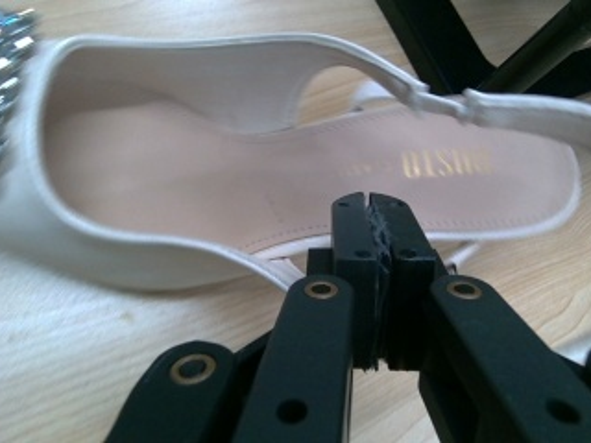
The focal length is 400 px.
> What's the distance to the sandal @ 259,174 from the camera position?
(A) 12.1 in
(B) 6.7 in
(B)
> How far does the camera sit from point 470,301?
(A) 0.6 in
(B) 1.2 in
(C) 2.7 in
(C)
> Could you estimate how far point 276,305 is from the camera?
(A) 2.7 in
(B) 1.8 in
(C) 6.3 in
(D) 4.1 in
(C)
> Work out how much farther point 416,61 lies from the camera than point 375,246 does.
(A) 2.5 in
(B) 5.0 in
(B)
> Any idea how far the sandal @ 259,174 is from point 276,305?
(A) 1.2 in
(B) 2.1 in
(B)
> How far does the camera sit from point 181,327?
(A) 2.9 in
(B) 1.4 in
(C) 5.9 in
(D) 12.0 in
(C)
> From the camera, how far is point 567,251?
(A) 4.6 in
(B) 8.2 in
(B)
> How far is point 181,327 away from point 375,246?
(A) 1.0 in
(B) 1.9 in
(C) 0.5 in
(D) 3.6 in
(D)
